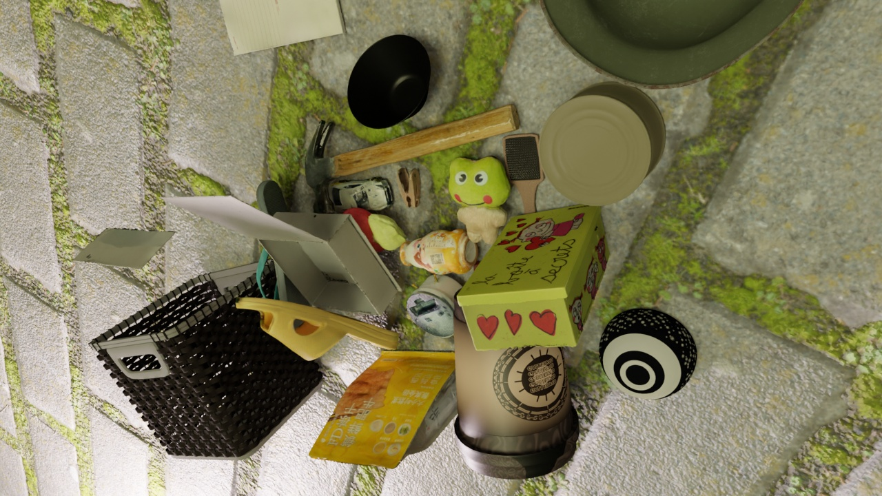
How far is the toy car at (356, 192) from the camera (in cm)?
93.8
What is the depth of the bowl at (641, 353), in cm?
79.9
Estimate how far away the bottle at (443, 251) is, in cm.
88.9
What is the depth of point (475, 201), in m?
0.810
